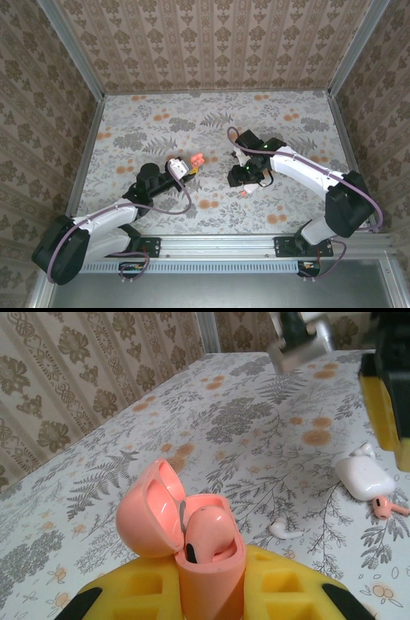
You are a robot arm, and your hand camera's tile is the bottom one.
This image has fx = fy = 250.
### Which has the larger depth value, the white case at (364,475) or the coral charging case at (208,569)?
white case

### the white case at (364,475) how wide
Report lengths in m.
0.045

